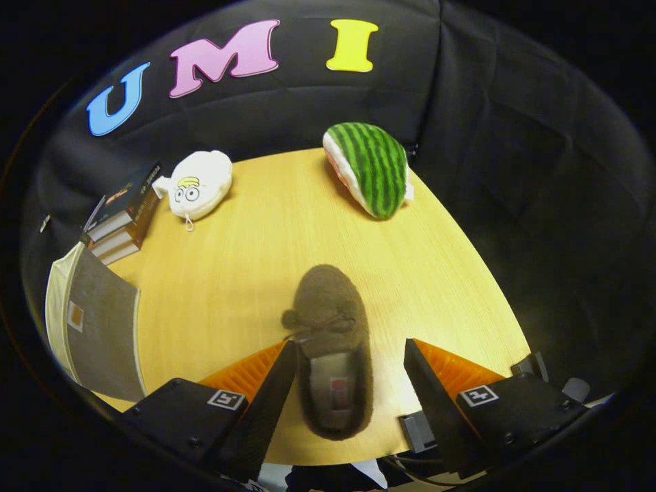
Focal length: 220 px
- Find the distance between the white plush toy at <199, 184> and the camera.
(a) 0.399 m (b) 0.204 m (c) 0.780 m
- (a) 0.399 m
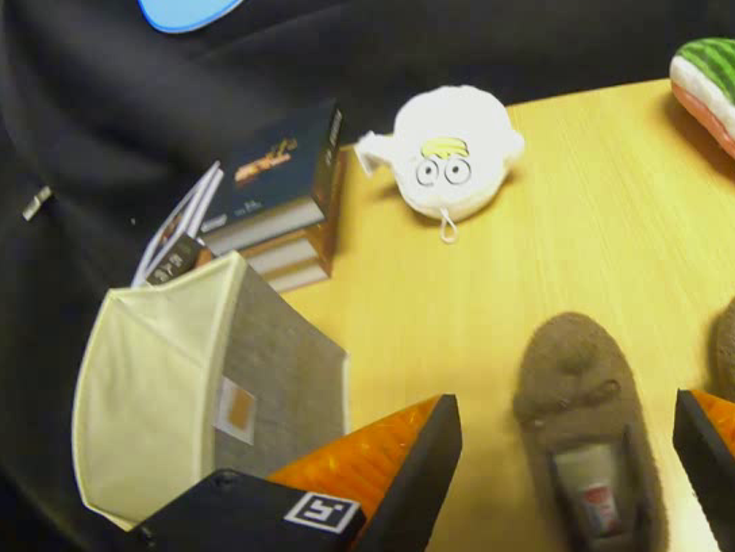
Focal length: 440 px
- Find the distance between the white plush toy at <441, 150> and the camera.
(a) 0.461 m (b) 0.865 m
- (a) 0.461 m
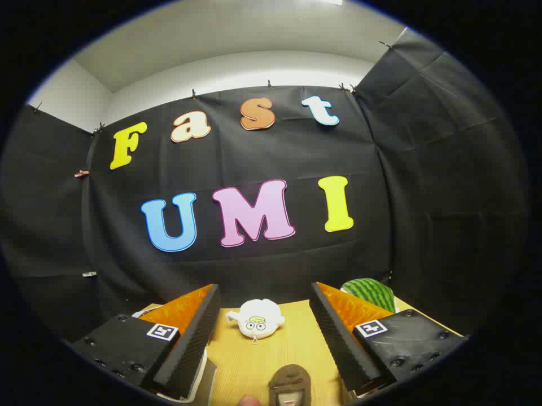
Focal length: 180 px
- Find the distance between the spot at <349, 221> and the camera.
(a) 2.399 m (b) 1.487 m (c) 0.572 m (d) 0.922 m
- (d) 0.922 m
